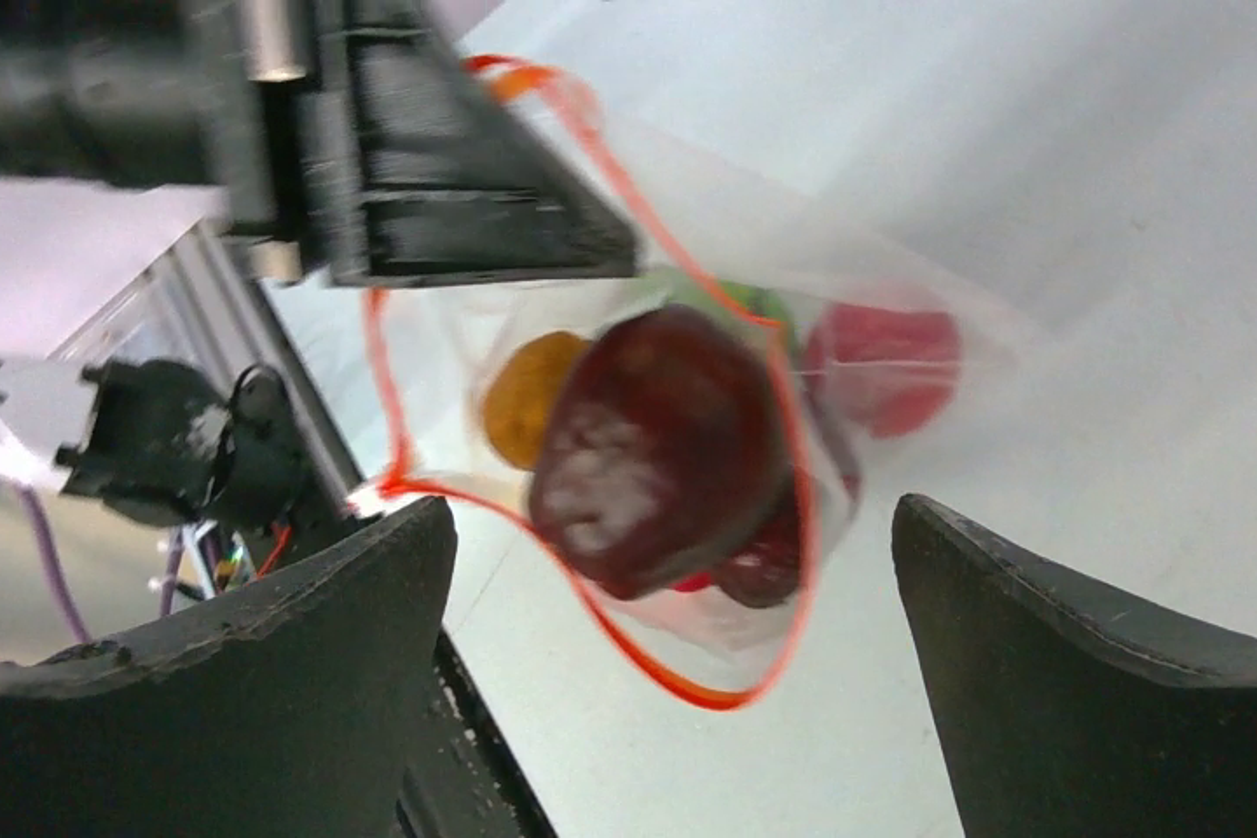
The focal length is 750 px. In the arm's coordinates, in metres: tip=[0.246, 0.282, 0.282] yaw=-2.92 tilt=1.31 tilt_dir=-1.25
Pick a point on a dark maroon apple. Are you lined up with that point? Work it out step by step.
Dark maroon apple: at (660, 467)
Going straight down, the gripper lands at: (856, 652)
Error right in the image: about -0.017 m
Error up in the image: about 0.023 m
Image right, in the arm's axes = (cos(yaw), sin(yaw)) = (cos(-2.92), sin(-2.92)) = (-0.976, -0.220)
Image up, in the arm's axes = (-sin(yaw), cos(yaw)) = (0.220, -0.976)
Move = error right * image right + error up * image up = -0.017 * (-0.976, -0.220) + 0.023 * (0.220, -0.976) = (0.022, -0.019) m
New position = tip + move = (0.246, 0.282) + (0.022, -0.019) = (0.268, 0.263) m
Length of the move = sqrt(0.022^2 + (-0.019)^2) = 0.029 m
Lined up (within 0.02 m)? 0.029 >= 0.02, so no
